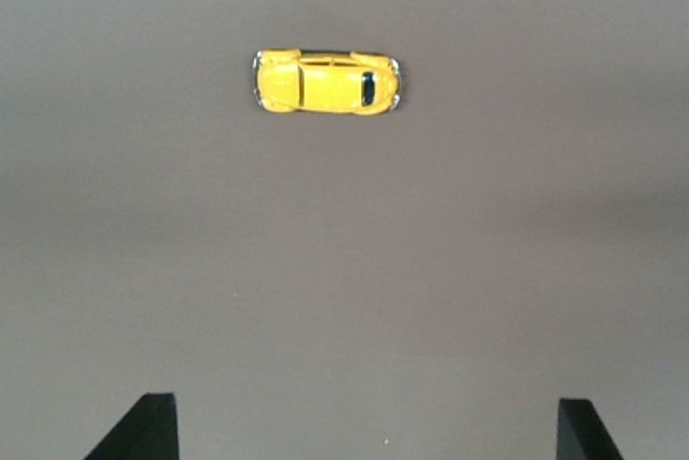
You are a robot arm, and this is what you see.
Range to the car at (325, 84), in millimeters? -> About 475 mm.
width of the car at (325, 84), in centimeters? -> About 4.5 cm.
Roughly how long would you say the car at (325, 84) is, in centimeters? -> About 11.3 cm.
